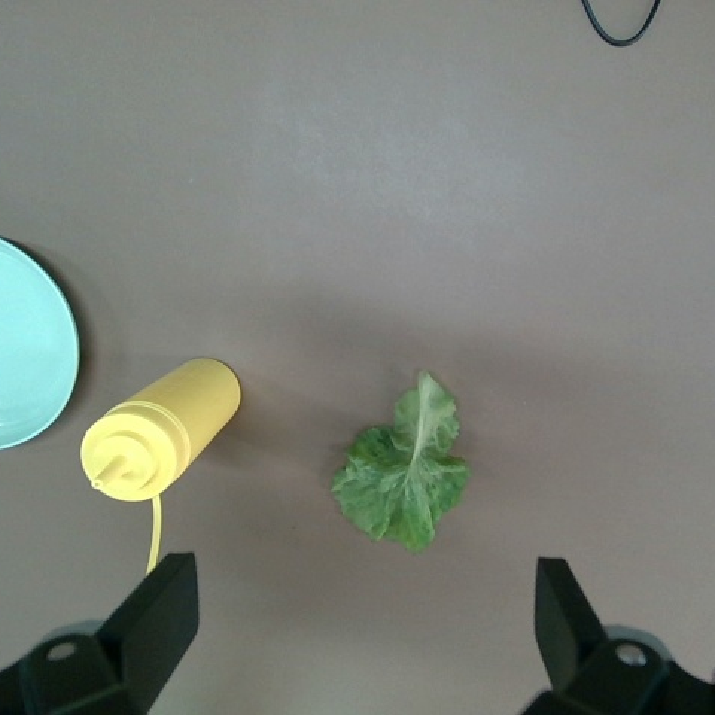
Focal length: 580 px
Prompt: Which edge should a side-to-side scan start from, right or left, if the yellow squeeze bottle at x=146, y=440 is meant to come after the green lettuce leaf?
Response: right

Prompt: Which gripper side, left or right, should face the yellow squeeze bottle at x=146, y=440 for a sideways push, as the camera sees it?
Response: left

